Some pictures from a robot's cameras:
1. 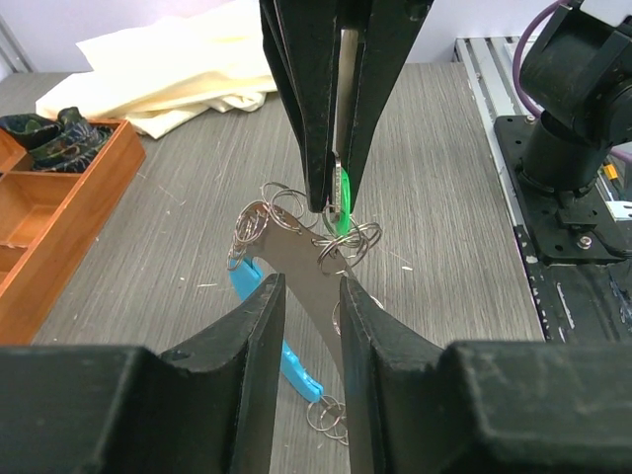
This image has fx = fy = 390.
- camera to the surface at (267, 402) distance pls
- Approximately 9.5 centimetres
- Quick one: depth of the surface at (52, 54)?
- Approximately 64.3 centimetres
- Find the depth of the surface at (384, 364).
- Approximately 6.2 centimetres
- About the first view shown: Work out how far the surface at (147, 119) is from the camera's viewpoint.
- Approximately 46.9 centimetres
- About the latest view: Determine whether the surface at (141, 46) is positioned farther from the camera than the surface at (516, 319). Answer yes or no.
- Yes
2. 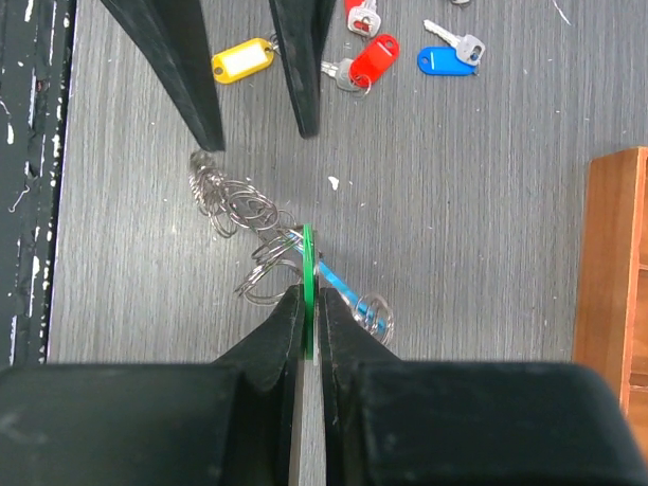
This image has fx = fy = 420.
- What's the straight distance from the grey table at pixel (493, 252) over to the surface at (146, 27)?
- Approximately 29.0 centimetres
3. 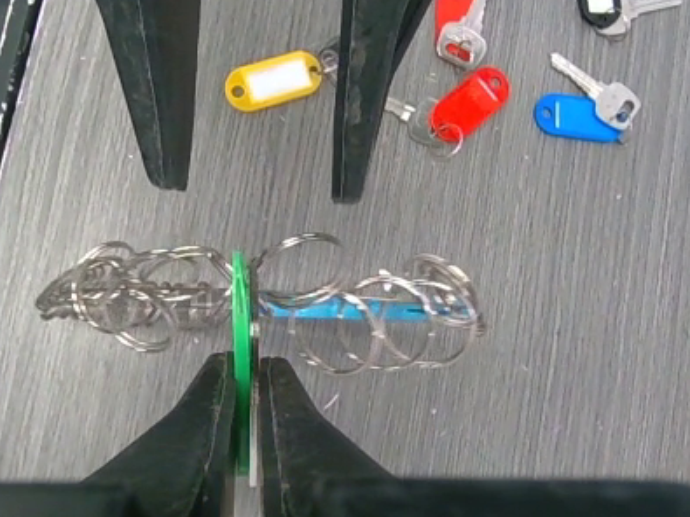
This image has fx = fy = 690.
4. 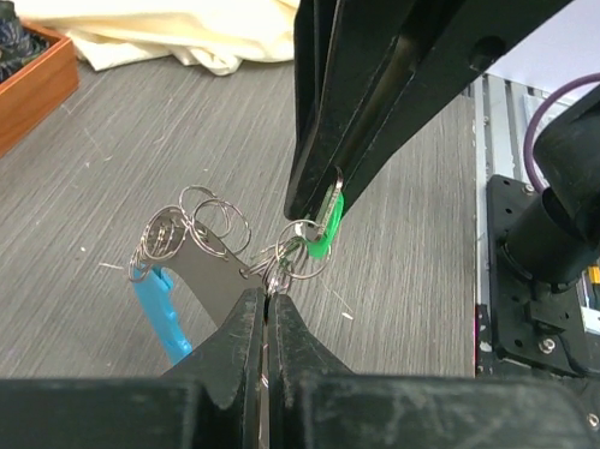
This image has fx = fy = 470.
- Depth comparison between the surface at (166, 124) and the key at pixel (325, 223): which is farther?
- The surface at (166, 124)
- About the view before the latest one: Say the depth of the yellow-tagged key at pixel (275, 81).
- Approximately 33.5 centimetres
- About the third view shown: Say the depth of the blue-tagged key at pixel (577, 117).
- Approximately 36.9 centimetres
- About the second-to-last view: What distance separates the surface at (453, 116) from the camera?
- Approximately 35.3 centimetres
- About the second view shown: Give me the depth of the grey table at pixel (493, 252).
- Approximately 33.0 centimetres
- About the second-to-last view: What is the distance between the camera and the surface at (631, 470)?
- Approximately 35.6 centimetres
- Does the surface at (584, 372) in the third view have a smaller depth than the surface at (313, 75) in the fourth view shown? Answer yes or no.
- No
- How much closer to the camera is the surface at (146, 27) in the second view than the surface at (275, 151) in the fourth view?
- 32.1 centimetres
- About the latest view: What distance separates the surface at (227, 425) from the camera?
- Approximately 4.5 centimetres
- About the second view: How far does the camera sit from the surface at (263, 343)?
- Approximately 9.2 centimetres
